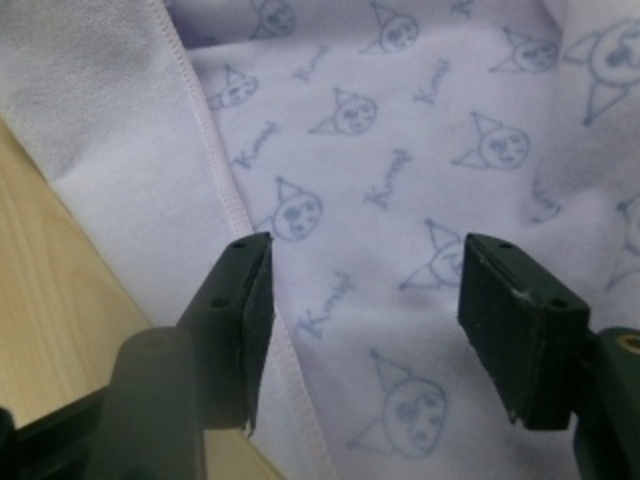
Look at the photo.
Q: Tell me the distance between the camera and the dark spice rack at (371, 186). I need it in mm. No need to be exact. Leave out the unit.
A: dark spice rack not found
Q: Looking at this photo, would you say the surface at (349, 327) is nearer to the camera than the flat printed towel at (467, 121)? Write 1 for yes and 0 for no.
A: 1
